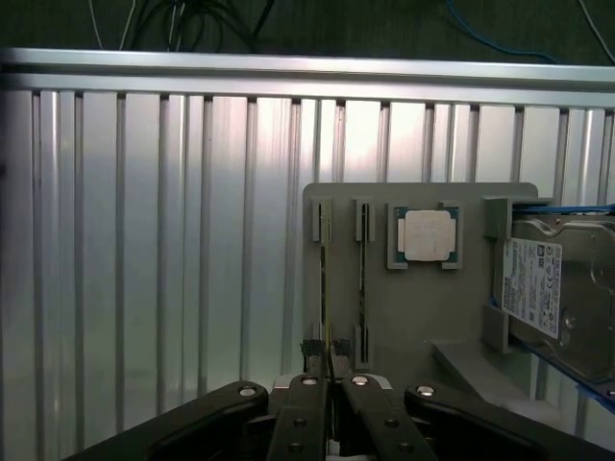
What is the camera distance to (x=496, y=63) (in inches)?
13.12

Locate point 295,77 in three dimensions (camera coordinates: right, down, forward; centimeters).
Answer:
(-1.0, -14.2, 33.9)

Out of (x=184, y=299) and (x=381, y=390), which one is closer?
(x=381, y=390)

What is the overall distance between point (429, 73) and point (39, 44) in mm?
1384

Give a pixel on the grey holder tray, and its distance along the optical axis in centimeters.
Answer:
(413, 327), 33.8 centimeters

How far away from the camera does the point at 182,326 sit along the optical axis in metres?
0.355

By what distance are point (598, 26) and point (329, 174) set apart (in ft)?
4.447

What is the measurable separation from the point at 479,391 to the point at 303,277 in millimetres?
164

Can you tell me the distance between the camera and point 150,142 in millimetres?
346

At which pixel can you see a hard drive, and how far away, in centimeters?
(538, 288), 26.1 centimeters

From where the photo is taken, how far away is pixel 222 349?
0.356 meters

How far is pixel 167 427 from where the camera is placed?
0.270 feet

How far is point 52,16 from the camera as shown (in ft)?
3.947

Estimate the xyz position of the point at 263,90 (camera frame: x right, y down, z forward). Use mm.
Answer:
(-38, -130, 340)

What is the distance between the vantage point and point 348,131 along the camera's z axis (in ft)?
1.116

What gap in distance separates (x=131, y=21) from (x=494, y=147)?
1272 mm

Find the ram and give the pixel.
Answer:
(326, 288)

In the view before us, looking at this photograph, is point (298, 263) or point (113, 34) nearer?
point (298, 263)

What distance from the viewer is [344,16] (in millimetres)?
1178

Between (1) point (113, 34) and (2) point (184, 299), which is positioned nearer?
(2) point (184, 299)

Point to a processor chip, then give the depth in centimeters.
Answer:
(424, 235), 32.0 centimeters
